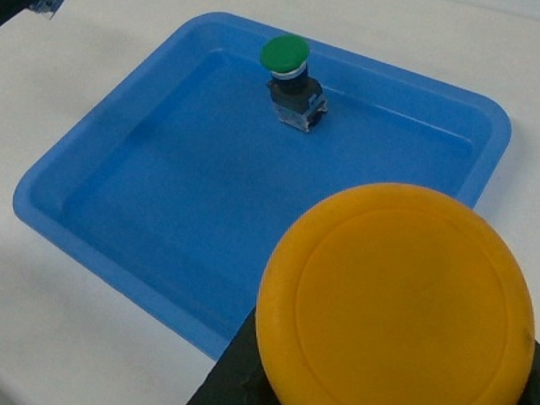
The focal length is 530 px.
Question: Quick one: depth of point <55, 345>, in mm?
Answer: About 389 millimeters.

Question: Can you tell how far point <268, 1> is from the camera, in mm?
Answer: About 553 millimeters.

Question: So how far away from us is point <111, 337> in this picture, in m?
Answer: About 0.381 meters.

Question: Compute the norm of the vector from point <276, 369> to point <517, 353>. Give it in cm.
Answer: About 3.2 centimeters.

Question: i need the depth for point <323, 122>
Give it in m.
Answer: About 0.437 meters.

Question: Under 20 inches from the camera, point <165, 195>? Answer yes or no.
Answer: Yes.

